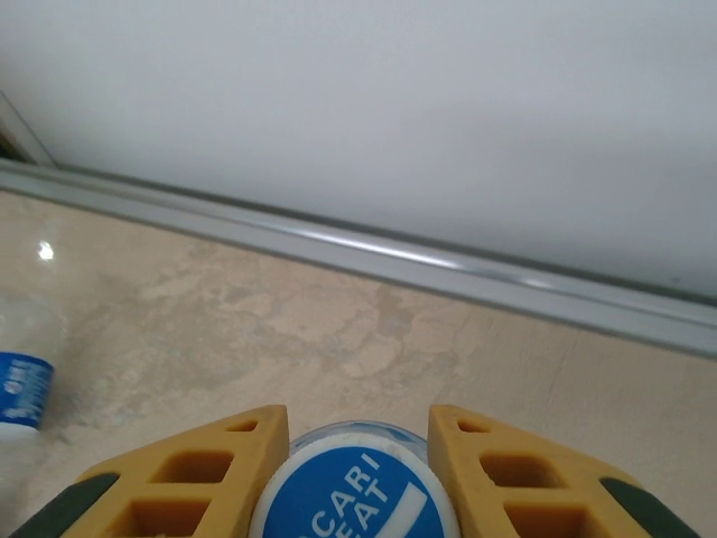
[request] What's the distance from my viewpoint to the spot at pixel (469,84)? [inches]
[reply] 11.9 in.
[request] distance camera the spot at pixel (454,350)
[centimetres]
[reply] 30.3 cm.
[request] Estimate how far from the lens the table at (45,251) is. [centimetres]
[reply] 40.3 cm.
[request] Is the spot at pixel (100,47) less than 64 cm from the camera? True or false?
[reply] True.
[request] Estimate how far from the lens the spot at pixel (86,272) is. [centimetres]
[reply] 38.1 cm.
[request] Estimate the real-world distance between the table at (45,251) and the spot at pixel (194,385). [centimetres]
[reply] 22.1 cm.
